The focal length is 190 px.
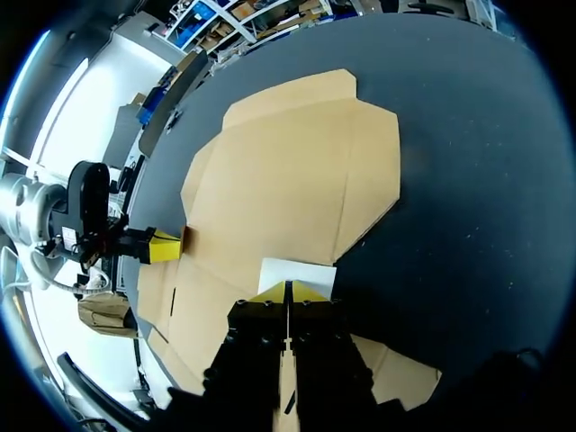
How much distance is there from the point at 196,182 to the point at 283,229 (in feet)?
0.535

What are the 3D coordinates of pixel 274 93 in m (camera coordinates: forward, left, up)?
(0.194, 0.020, 0.149)

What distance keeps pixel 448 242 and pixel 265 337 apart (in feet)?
0.344

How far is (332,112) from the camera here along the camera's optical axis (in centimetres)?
14.4

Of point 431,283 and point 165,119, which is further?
point 165,119

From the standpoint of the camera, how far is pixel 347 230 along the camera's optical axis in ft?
0.363

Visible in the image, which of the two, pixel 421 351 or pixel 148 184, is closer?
pixel 421 351

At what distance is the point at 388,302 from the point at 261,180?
0.449 ft

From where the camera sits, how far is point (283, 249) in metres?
0.133

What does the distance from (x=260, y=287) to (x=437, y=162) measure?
0.492 ft

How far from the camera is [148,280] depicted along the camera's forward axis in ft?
0.741

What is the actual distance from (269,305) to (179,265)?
0.618ft

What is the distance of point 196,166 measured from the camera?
0.244m

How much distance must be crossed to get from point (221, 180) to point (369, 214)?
0.524 feet

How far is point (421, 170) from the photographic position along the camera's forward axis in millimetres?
96

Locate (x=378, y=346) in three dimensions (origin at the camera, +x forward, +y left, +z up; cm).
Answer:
(8.0, -5.0, -7.4)

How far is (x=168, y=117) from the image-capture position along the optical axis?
53.20 inches

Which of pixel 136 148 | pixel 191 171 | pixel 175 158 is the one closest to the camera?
pixel 191 171

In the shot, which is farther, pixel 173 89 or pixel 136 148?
pixel 136 148

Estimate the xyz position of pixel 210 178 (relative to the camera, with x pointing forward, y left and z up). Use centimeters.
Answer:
(21.6, 9.9, 4.6)

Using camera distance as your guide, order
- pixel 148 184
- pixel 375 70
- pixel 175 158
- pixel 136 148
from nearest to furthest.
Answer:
pixel 375 70, pixel 175 158, pixel 148 184, pixel 136 148

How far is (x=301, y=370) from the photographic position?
4.8cm

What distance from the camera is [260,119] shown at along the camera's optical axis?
196mm
